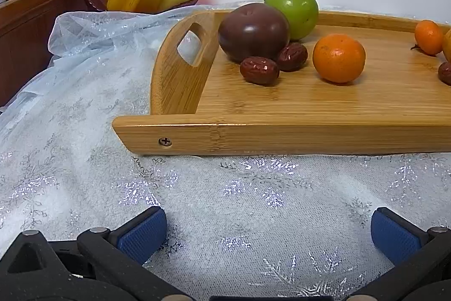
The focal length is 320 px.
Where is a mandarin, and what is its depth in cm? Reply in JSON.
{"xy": [339, 59], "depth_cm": 23.2}
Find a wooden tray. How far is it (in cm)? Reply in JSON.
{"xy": [357, 133], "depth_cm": 17.6}
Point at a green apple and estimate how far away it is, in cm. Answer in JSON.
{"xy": [293, 10], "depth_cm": 29.5}
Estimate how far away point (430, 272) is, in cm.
6.9
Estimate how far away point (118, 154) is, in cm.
18.7
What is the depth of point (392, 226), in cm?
11.5
